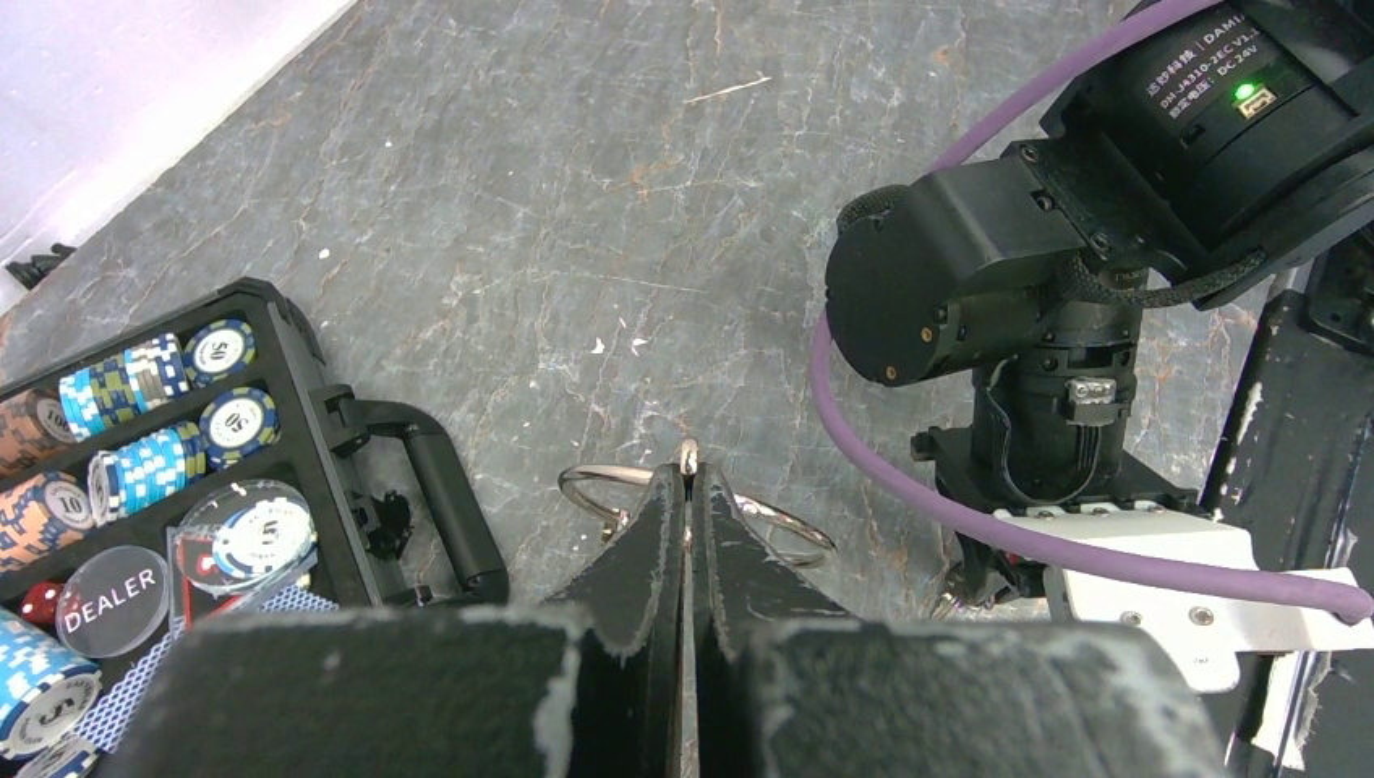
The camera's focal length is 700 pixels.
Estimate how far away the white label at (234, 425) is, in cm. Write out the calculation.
Actual span ≈ 2.8 cm
Opposite edges: (217, 443), (258, 402)
Span in the image = √((258 - 217)² + (443 - 402)²) = 58 px
Depth = focal length × actual span / span in the image = 700 × 2.8 / 58 = 33.8 cm
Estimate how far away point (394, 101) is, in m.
0.523
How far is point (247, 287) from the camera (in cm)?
39.2
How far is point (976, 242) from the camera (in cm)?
19.5
